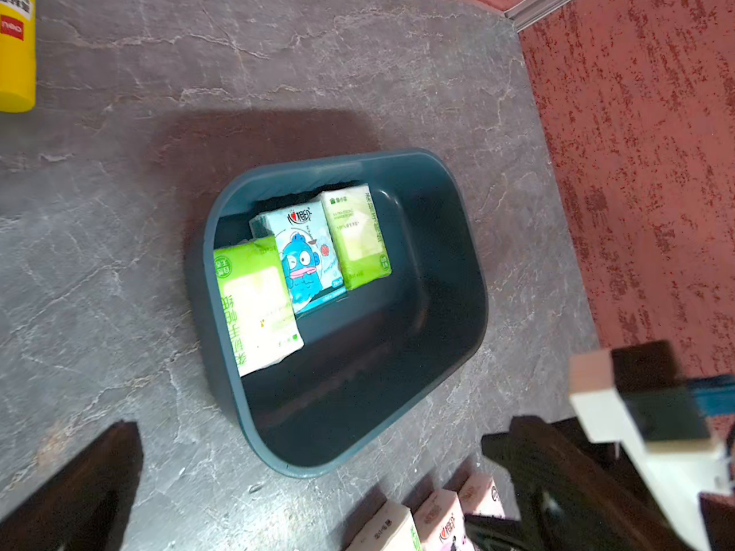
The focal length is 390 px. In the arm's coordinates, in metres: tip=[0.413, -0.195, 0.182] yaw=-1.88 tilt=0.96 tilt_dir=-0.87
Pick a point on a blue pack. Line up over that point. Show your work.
Blue pack: pixel (297, 225)
Going straight down, the gripper lands at: (146, 385)
Gap right in the picture ≈ 0.079 m
Gap up in the picture ≈ 0.097 m
Picture right, in the arm's axes = (cos(yaw), sin(yaw)) = (cos(-1.88), sin(-1.88)) = (-0.304, -0.953)
Picture up, in the arm's axes = (-sin(yaw), cos(yaw)) = (0.953, -0.304)
Move = gap right * picture right + gap up * picture up = 0.079 * (-0.304, -0.953) + 0.097 * (0.953, -0.304) = (0.068, -0.105) m
Goal = tip + move = (0.413, -0.195) + (0.068, -0.105) = (0.481, -0.300) m
Length of the move = sqrt(0.068^2 + (-0.105)^2) = 0.125 m
Already lined up (within 0.02 m)? 0.125 >= 0.02, so no
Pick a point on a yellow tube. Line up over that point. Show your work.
Yellow tube: pixel (3, 77)
Going straight down, the gripper lands at: (146, 385)
Gap right in the picture ≈ -0.092 m
Gap up in the picture ≈ 0.140 m
Picture right, in the arm's axes = (cos(yaw), sin(yaw)) = (cos(-1.88), sin(-1.88)) = (-0.304, -0.953)
Picture up, in the arm's axes = (-sin(yaw), cos(yaw)) = (0.953, -0.304)
Move = gap right * picture right + gap up * picture up = -0.092 * (-0.304, -0.953) + 0.140 * (0.953, -0.304) = (0.161, 0.045) m
Goal = tip + move = (0.413, -0.195) + (0.161, 0.045) = (0.574, -0.150) m
Length of the move = sqrt(0.161^2 + 0.045^2) = 0.167 m
Already lined up (within 0.02 m)? 0.167 >= 0.02, so no
